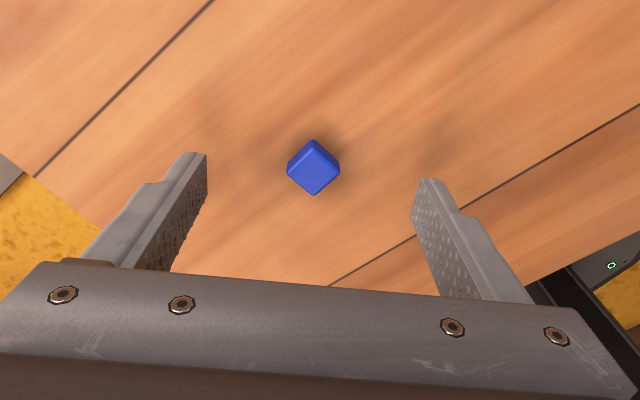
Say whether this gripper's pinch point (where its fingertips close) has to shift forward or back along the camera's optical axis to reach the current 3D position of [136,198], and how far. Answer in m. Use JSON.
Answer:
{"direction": "back", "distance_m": 0.044}

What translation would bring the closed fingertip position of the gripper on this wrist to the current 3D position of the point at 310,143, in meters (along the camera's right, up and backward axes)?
(-0.001, 0.018, -0.001)

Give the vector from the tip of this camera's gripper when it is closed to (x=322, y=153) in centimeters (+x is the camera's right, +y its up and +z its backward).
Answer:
(0.4, 1.4, 0.1)

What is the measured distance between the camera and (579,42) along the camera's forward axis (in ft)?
0.49

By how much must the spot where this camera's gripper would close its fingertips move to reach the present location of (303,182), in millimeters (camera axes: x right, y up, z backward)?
(-4, 2, -4)

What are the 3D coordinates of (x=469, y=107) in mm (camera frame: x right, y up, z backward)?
(64, 40, -163)

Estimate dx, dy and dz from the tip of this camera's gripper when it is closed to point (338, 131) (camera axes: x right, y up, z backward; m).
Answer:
(0.011, 0.024, -0.004)

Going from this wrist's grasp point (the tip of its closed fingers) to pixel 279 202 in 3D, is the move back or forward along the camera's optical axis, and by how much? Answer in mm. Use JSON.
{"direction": "forward", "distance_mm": 23}

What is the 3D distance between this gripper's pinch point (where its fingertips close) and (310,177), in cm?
0.5

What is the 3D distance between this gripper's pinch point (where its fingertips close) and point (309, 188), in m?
0.005

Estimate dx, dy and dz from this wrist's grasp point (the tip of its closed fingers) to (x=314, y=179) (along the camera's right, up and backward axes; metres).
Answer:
(0.001, 0.003, -0.003)

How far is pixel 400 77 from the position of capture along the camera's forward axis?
6.16 inches

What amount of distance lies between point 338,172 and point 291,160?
2.2 centimetres

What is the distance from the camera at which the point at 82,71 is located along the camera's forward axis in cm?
15.5

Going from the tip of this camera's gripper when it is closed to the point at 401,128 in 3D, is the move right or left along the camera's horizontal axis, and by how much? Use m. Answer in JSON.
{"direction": "right", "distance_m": 0.039}

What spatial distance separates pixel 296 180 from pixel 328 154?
18 mm

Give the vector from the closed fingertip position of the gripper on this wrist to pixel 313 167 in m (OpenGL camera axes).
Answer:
(0.000, 0.008, 0.000)

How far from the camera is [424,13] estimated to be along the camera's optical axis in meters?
0.14

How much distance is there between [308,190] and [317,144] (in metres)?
0.02

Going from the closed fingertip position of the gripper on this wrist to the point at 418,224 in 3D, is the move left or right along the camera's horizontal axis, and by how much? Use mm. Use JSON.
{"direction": "right", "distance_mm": 44}
